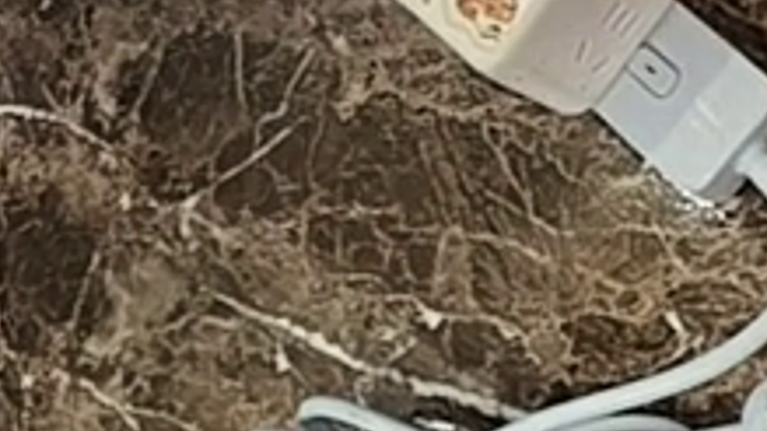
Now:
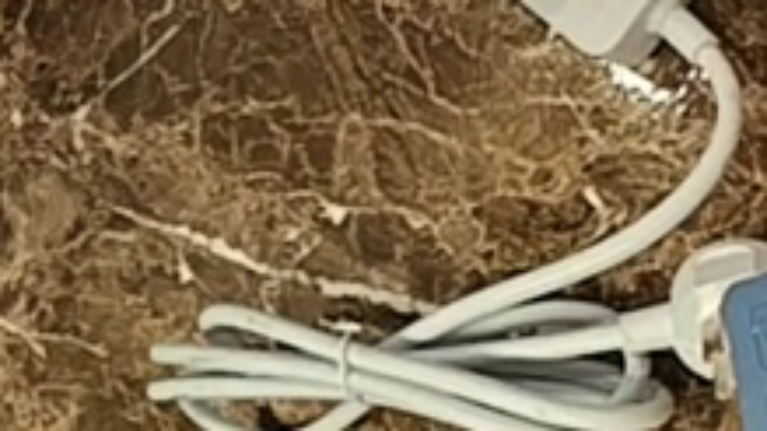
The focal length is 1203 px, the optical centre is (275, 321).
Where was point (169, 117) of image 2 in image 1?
[277, 214]
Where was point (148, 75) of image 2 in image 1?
[259, 172]
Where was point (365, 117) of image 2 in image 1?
[466, 230]
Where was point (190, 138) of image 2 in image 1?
[296, 236]
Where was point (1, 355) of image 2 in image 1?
[93, 425]
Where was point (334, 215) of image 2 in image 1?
[430, 320]
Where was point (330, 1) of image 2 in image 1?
[439, 119]
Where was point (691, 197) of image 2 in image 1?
out of view
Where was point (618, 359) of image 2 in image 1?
out of view
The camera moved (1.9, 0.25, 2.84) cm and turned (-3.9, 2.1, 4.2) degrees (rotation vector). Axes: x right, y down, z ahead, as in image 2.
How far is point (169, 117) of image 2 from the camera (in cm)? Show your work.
In image 1: (277, 214)
Lens distortion: small
With the camera's turn undone = (277, 214) rotated by (3.9, -2.1, -4.2) degrees = (222, 133)
Parallax in x = 222 − 169 = 53 px
Pixels from centre = 222 − 275 = -53 px
Depth = (focal length × move right − pixels from centre × move ahead) / parallax = (1203 × 1.9 − (-53) × 2.84) / 53 = (2285.7 − (-150.52)) / 53 = 2436.22 / 53 = 46.0 cm
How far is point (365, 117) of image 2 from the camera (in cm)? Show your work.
In image 1: (466, 230)
Lens distortion: small
With the camera's turn undone = (466, 230) rotated by (3.9, -2.1, -4.2) degrees = (412, 136)
Parallax in x = 412 − 365 = 47 px
Pixels from centre = 412 − 275 = 137 px
Depth = (focal length × move right − pixels from centre × move ahead) / parallax = (1203 × 1.9 − 137 × 2.84) / 47 = (2285.7 − 389.08) / 47 = 1896.62 / 47 = 40.4 cm
